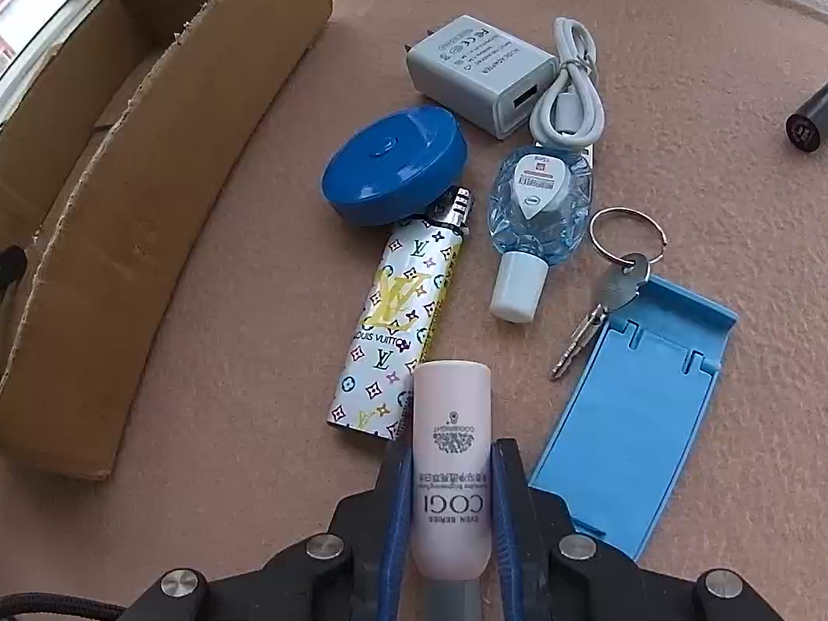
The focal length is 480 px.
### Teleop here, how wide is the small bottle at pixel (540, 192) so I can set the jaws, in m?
0.027 m

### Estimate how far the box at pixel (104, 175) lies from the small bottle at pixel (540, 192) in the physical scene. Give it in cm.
13.5 cm

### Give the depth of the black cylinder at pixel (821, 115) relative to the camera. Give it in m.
0.129 m

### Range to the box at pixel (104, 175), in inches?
4.5 in

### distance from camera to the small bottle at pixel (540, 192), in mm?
133 mm

